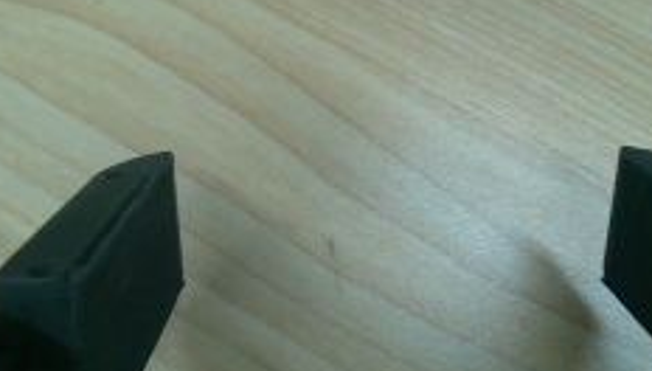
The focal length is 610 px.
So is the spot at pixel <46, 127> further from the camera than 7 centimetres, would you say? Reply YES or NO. YES
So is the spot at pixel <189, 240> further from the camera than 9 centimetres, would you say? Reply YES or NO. YES
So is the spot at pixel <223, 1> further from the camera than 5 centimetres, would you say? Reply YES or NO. YES
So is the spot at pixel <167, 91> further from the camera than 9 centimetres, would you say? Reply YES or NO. YES
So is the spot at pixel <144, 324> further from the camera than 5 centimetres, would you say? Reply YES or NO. YES
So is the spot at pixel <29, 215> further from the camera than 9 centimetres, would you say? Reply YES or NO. YES
